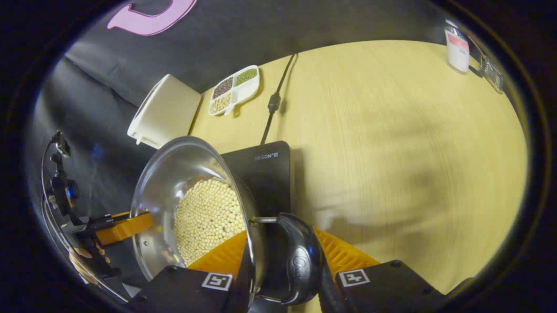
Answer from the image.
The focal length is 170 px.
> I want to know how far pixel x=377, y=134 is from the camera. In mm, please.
about 212 millimetres
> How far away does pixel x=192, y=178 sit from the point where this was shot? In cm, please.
about 24.6 centimetres
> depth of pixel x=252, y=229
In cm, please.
about 11.7 centimetres
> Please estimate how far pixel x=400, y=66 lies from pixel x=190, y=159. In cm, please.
about 43.8 centimetres
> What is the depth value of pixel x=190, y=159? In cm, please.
about 22.5 centimetres
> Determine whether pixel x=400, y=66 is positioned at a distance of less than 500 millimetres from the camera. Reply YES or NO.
YES
